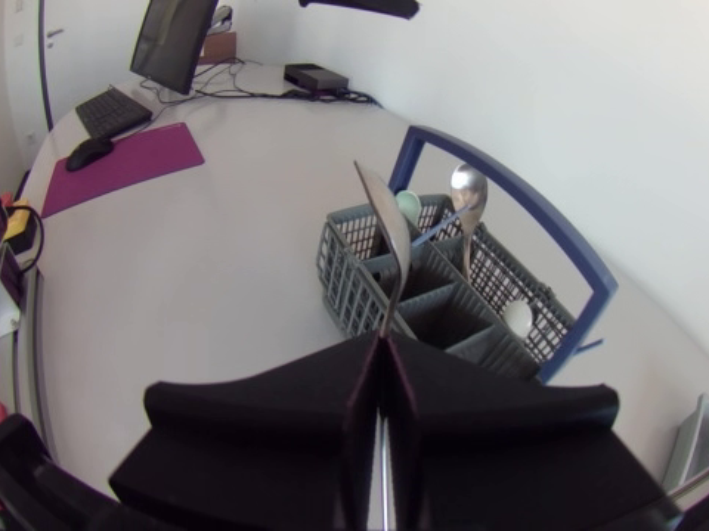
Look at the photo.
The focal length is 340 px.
<question>how much farther is the point at (328, 14) compared to the basket at (437, 301)
[a] 1.441 m
[b] 0.689 m</question>
<answer>b</answer>
<question>Next, the distance between the basket at (437, 301) and the point at (328, 14).
[a] 1.177 m
[b] 0.628 m</question>
<answer>a</answer>
<question>How far from the camera would you say the point at (279, 273) is?
[a] 0.141 m
[b] 0.405 m
[c] 0.285 m
[d] 0.200 m</question>
<answer>b</answer>
<question>Say the depth of the point at (138, 242).
[a] 0.403 m
[b] 0.593 m</question>
<answer>a</answer>
<question>Tell me the distance between the camera and the point at (612, 117).
[a] 0.279 m
[b] 0.711 m
[c] 0.175 m
[d] 0.446 m</question>
<answer>d</answer>
